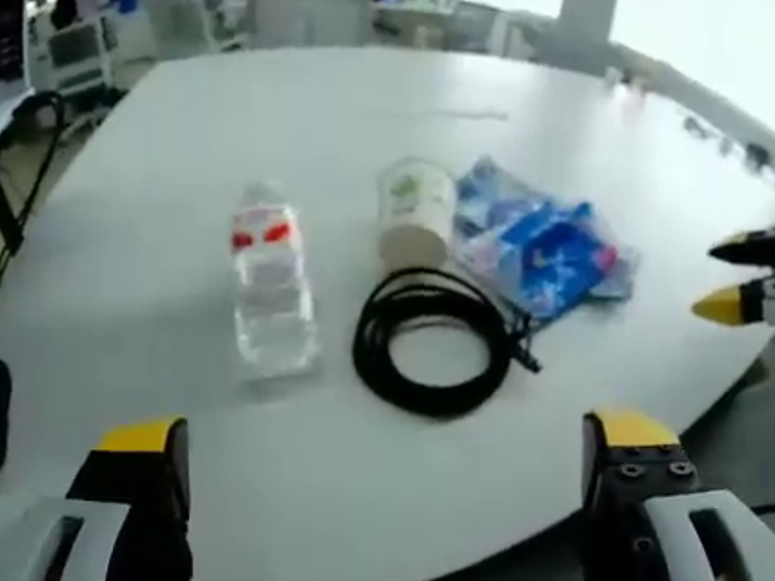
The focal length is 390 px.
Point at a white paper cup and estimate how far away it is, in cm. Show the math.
Pixel: (415, 190)
Opposite edges: (379, 214), (452, 214)
Size in pixels = 452 - 379 = 73 px
Real size ~ 5.6 cm
Distance from the camera = focal length * real size / size in pixels = 390 * 5.6 / 73 = 29.9 cm
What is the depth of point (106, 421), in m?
0.186
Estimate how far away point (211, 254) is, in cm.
31.3
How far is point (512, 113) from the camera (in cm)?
67.2
